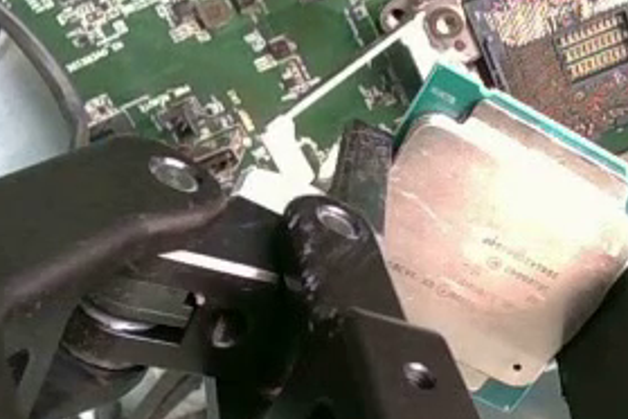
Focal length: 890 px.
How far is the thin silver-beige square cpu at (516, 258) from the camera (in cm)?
14.5
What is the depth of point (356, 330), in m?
0.093
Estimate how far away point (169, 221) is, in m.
0.101
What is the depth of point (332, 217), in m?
0.119
